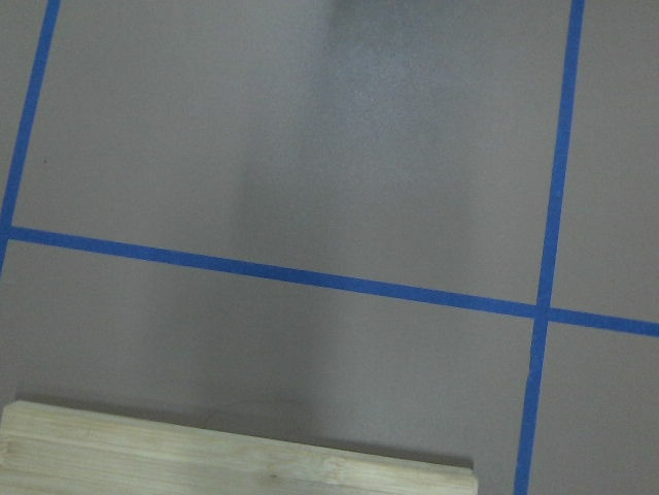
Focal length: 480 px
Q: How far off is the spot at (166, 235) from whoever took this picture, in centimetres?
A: 35.3 centimetres
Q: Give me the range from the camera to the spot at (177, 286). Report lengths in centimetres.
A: 35.0 centimetres
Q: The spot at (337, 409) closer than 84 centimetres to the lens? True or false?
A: True
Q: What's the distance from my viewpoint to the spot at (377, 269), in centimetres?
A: 35.0 centimetres
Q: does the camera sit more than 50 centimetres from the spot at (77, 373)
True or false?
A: False
